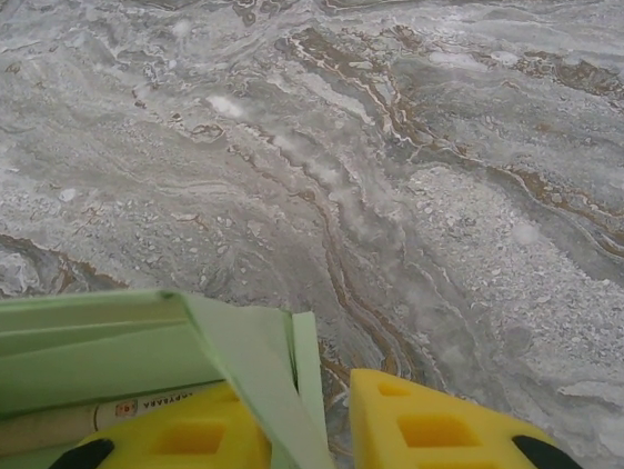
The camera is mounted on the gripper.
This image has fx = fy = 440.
**how far do I still have to push forward to be even with the tan stick located at (40,430)**
Close to 1.4 in.

**Which way should I jog the tool to line it up with the tan stick located at (40,430), left or right?**
I'd say left.

**Looking through the wrist camera, do I go up or down to face the tan stick located at (40,430) head-on?**
Down.

